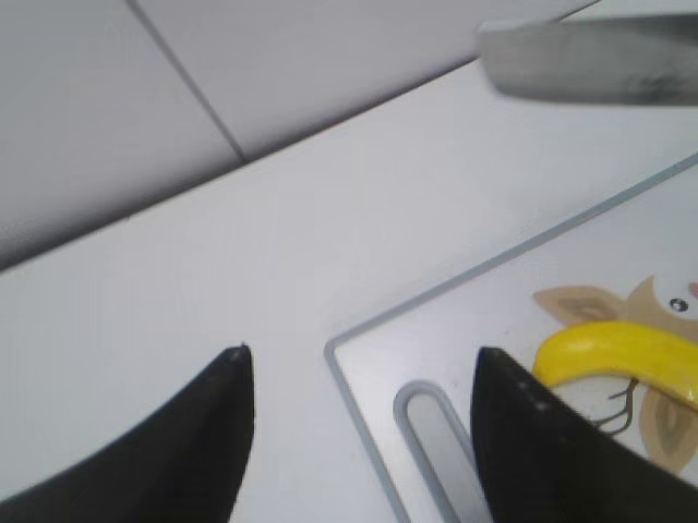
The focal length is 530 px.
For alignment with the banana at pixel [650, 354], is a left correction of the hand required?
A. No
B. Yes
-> A
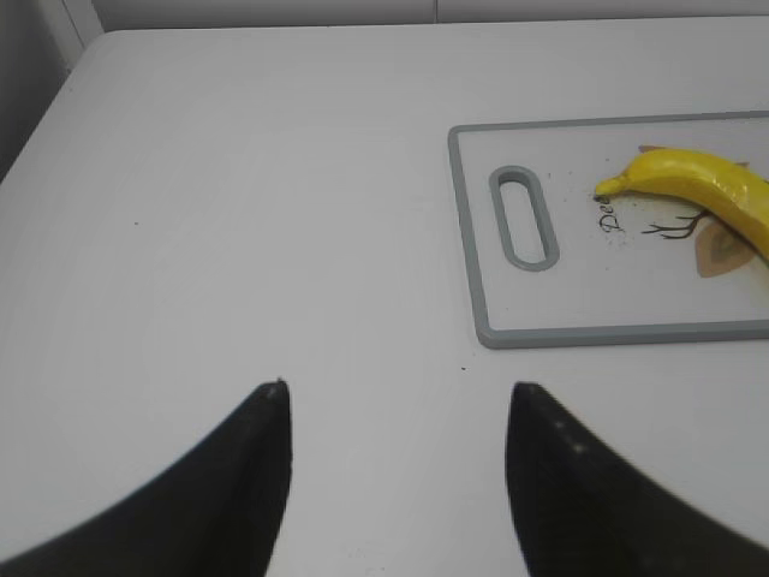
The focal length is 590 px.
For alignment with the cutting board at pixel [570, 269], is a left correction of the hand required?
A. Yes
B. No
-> B
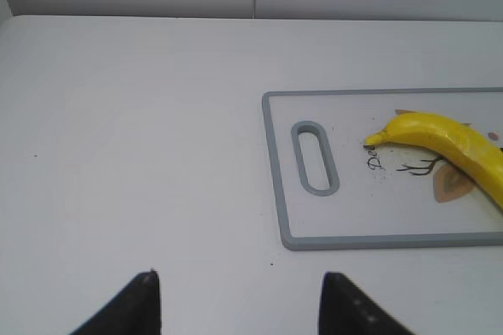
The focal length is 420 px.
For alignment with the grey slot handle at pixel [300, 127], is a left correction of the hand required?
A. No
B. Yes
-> A
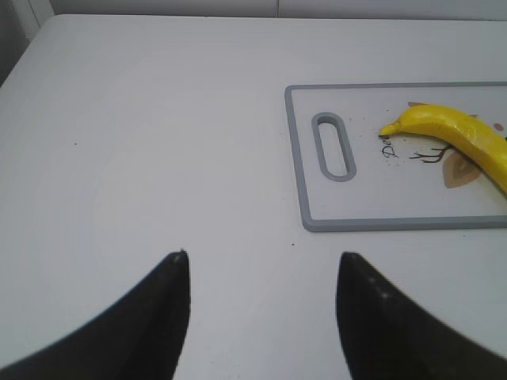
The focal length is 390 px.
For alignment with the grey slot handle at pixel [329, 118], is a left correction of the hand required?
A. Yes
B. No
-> B
